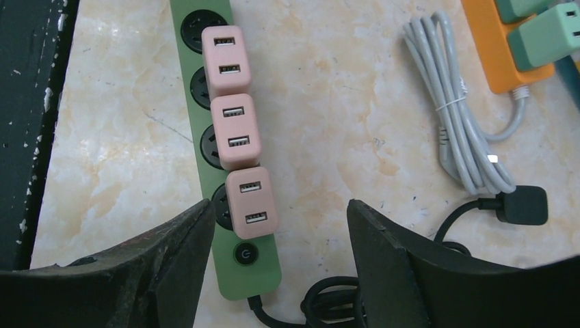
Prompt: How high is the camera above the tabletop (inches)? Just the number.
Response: 9.8

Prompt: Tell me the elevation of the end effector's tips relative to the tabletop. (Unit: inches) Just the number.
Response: 3.9

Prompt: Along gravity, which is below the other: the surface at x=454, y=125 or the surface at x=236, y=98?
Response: surface at x=454, y=125

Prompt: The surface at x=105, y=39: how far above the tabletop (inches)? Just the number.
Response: 0.0

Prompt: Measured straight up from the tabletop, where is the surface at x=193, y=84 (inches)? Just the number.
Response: 1.2

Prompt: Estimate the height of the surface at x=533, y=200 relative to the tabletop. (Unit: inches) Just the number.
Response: 1.5

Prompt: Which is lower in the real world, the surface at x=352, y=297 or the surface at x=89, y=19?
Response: surface at x=89, y=19

